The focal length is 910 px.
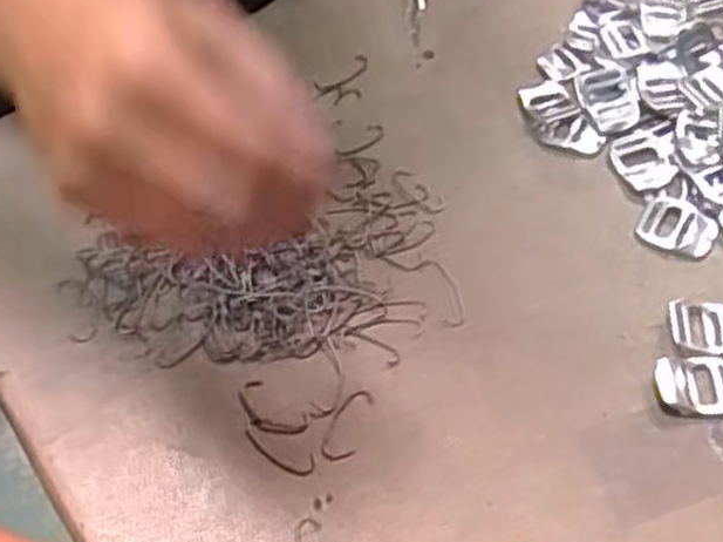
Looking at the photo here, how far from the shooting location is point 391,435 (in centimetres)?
41.1

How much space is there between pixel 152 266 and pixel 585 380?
221mm

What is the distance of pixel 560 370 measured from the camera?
0.422 m

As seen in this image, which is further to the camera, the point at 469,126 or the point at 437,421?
the point at 469,126

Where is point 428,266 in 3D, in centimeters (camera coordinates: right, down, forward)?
(3.4, -0.2, 46.3)

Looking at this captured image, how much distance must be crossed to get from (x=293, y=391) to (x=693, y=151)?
10.04 inches

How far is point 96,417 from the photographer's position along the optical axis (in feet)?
1.392

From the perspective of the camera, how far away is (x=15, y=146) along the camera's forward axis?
521 millimetres

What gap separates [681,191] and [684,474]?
0.161 metres

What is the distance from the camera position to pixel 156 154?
27.0cm

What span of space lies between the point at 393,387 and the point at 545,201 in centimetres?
13.9

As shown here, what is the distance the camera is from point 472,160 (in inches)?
19.84

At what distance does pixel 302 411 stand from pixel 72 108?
0.192 m

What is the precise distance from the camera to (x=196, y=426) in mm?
419

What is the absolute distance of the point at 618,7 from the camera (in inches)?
22.20

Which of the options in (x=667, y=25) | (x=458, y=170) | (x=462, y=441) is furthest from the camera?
(x=667, y=25)

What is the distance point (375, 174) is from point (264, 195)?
0.222 meters

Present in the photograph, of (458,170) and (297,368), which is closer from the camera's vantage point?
(297,368)

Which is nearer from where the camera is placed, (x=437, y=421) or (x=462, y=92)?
(x=437, y=421)

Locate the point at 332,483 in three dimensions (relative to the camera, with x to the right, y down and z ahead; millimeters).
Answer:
(-12, 92, 398)

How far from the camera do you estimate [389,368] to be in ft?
1.411

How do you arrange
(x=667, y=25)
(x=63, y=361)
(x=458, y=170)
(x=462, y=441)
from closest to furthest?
(x=462, y=441) → (x=63, y=361) → (x=458, y=170) → (x=667, y=25)

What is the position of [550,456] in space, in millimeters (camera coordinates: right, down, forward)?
(83, 82, 398)
